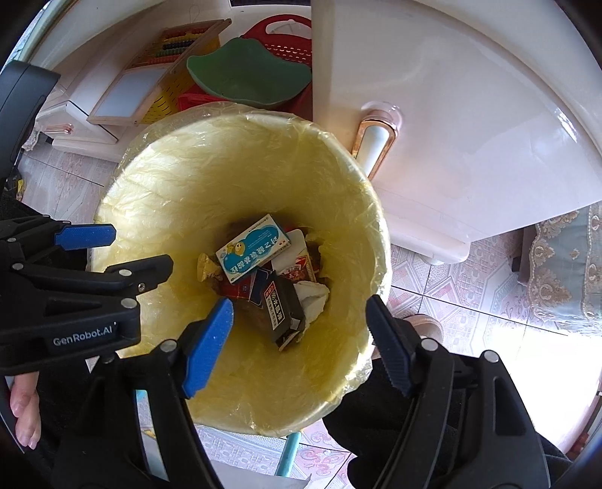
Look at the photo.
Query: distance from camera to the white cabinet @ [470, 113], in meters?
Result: The depth is 0.099 m.
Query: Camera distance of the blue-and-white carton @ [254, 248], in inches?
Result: Roughly 13.5 in from the viewpoint.
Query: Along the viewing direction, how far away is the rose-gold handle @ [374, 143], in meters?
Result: About 0.156 m.
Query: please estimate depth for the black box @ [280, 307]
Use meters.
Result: Roughly 0.291 m.
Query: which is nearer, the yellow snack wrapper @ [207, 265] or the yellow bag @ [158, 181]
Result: The yellow bag.
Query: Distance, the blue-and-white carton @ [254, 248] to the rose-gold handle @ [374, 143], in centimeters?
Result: My estimate is 24.0 cm.
